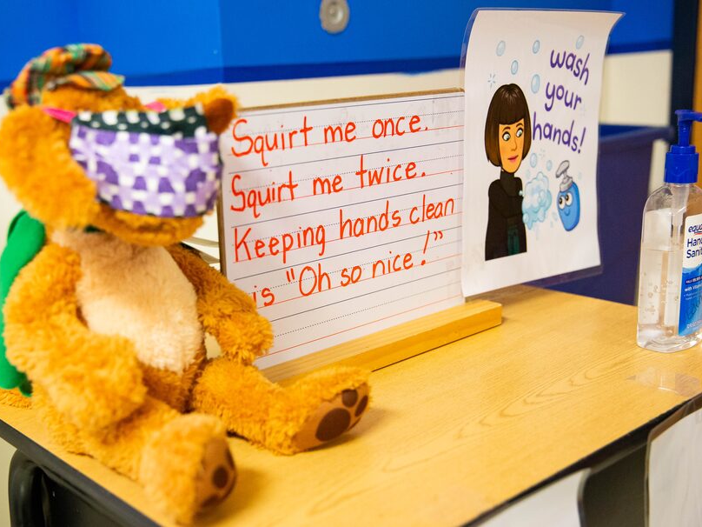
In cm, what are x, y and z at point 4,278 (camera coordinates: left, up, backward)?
(30, -1, -65)

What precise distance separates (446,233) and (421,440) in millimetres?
374

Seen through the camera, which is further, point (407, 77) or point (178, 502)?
point (407, 77)

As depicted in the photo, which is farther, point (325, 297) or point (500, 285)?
point (500, 285)

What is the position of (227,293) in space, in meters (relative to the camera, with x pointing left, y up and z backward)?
(0.12, -0.03, -0.76)

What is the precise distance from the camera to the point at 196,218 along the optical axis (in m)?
0.63

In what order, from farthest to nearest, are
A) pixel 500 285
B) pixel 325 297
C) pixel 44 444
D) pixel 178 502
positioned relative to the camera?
pixel 500 285 → pixel 325 297 → pixel 44 444 → pixel 178 502

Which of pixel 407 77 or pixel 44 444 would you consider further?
pixel 407 77

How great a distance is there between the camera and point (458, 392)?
0.86m

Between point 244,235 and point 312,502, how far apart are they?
314mm

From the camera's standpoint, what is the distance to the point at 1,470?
113 centimetres

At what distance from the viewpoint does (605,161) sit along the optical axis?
165cm

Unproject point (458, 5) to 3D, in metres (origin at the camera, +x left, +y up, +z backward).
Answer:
(-0.17, 0.41, -1.20)

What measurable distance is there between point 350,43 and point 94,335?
614mm

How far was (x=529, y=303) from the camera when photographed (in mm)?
1180

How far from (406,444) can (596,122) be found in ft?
2.35

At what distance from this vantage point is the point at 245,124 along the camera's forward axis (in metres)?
0.81

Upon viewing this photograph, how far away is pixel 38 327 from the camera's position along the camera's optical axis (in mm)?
612

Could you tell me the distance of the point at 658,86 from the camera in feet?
6.11

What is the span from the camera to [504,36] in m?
1.04

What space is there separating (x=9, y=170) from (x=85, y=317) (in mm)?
153

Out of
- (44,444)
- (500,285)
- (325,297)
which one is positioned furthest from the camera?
(500,285)

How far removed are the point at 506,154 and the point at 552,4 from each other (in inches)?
17.7
